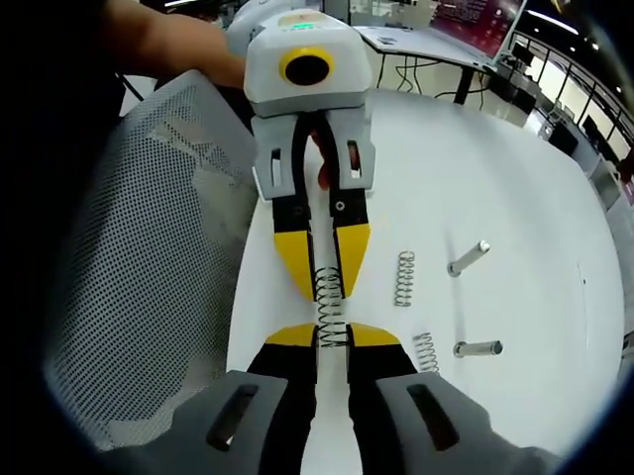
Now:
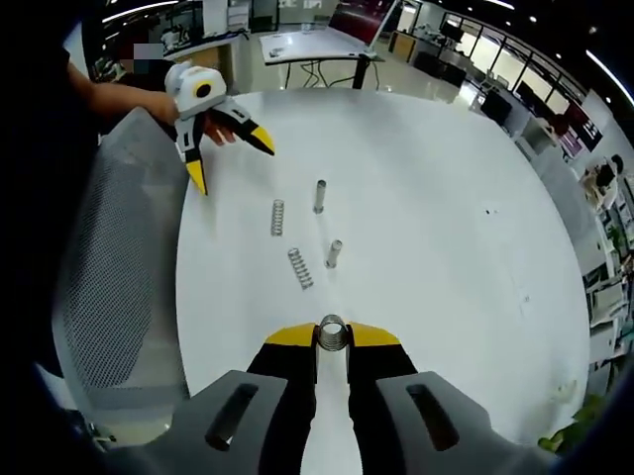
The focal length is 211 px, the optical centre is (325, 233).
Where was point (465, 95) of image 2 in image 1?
[532, 124]
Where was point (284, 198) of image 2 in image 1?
[411, 243]
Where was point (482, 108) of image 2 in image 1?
[550, 140]
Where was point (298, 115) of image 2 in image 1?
[411, 123]
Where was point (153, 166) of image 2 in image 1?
[210, 155]
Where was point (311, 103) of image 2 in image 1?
[422, 111]
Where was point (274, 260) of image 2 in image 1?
hidden
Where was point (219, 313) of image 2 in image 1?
hidden
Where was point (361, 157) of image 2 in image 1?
[490, 197]
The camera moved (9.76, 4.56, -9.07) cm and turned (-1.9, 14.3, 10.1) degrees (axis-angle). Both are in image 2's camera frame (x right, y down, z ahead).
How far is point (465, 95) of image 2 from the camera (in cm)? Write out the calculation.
In image 1: (532, 124)
Lens distortion: too large to triangulate
Depth ~ 319.8 cm
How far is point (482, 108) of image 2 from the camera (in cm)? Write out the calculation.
In image 1: (550, 140)
Lens distortion: too large to triangulate
Depth ~ 293.0 cm
